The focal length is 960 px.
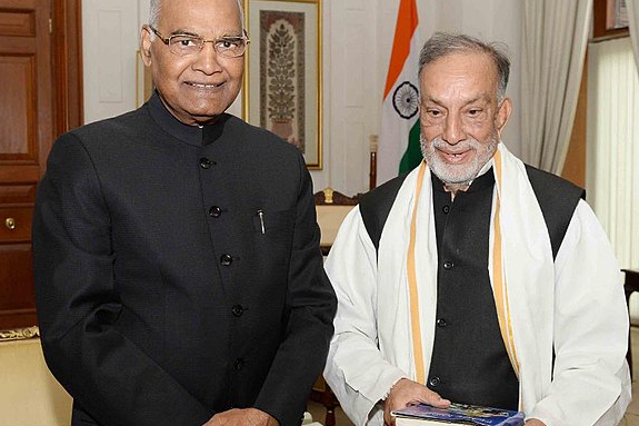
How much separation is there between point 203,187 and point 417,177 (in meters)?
0.52

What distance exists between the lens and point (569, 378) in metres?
1.89

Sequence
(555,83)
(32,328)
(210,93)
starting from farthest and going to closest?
(555,83)
(32,328)
(210,93)

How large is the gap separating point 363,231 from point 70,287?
686mm

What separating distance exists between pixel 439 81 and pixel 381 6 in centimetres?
601

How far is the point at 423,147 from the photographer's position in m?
2.03

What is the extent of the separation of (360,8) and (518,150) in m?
1.71

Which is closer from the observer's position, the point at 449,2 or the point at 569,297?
the point at 569,297

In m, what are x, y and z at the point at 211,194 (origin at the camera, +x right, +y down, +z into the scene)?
(-0.21, -0.04, 1.89)

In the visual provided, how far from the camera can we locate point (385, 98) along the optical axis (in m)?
7.15

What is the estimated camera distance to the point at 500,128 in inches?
81.2

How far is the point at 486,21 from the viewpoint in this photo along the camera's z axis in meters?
7.34

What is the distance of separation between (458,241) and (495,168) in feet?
0.60

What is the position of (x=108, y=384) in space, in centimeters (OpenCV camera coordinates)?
(-38, 31, 172)

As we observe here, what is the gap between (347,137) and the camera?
776 centimetres

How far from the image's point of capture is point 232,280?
1846 mm

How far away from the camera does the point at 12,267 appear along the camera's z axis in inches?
271

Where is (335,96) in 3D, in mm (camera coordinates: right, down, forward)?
(126, -933, 7705)

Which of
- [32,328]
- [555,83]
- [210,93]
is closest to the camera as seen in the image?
[210,93]

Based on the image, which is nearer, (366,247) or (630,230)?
(366,247)

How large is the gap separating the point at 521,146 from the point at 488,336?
571cm

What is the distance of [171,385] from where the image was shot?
176 cm

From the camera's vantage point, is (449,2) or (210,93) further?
(449,2)
